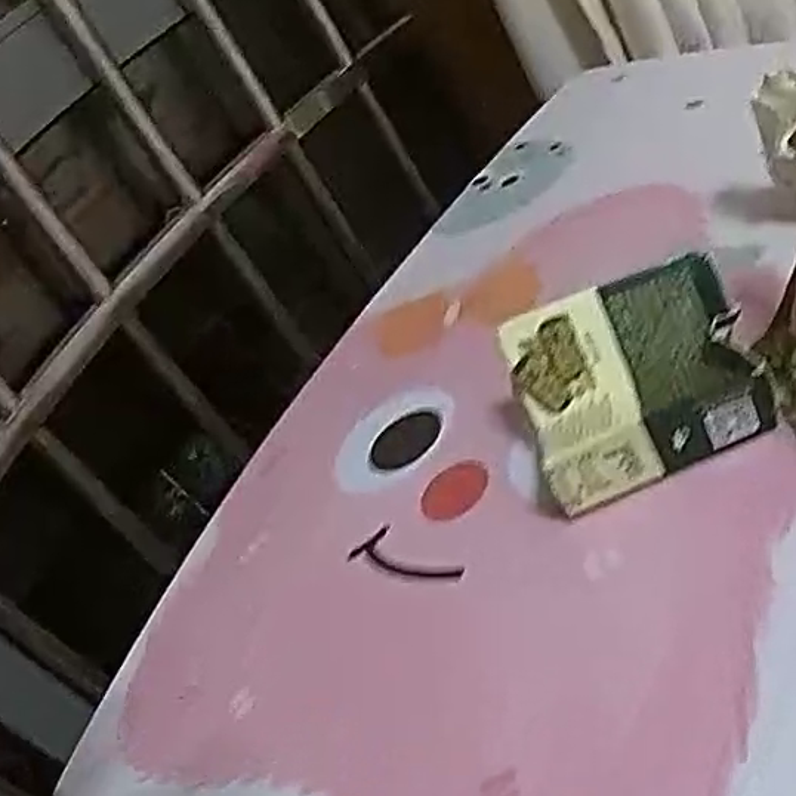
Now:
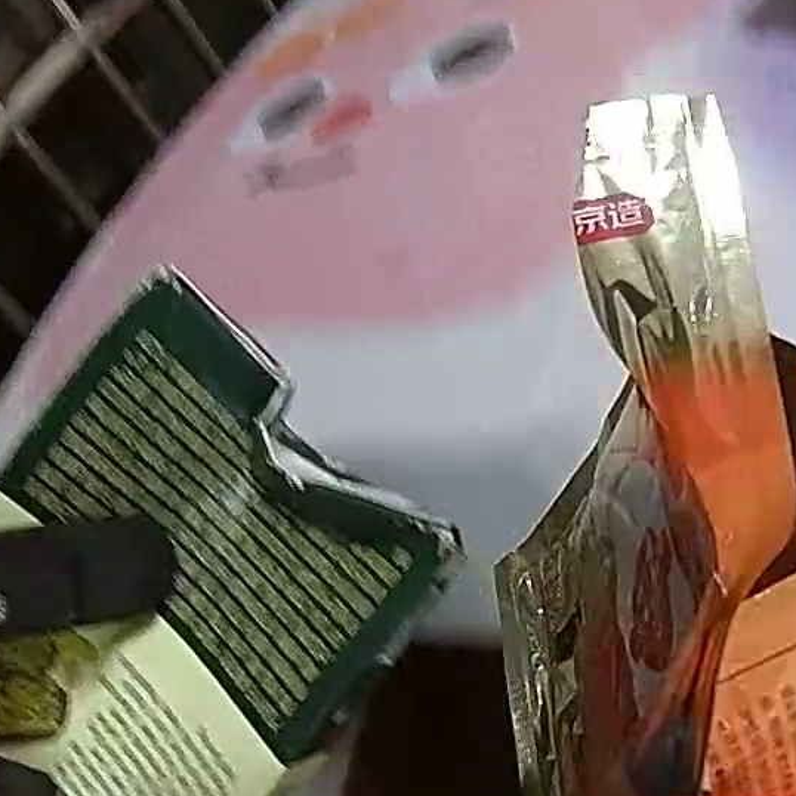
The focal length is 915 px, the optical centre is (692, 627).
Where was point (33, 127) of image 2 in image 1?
[148, 309]
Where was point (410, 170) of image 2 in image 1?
[527, 632]
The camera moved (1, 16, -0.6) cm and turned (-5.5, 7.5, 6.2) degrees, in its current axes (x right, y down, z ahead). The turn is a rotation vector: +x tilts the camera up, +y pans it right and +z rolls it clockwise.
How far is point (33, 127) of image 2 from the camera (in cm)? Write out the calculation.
Match in image 1: (148, 309)
Lens distortion: too large to triangulate
Depth by eye ≈ 53.0 cm
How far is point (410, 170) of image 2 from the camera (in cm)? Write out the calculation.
Match in image 1: (527, 632)
Lens distortion: too large to triangulate
Depth by eye ≈ 31.7 cm
